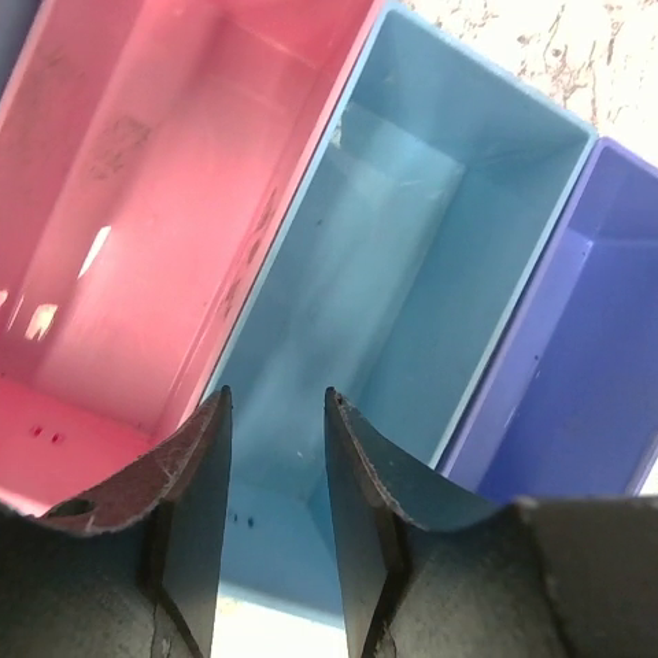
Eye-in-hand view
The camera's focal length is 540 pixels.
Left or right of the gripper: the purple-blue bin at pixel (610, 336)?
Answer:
Right.
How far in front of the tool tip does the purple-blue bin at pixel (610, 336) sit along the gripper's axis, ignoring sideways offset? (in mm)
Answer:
Around 60 mm.
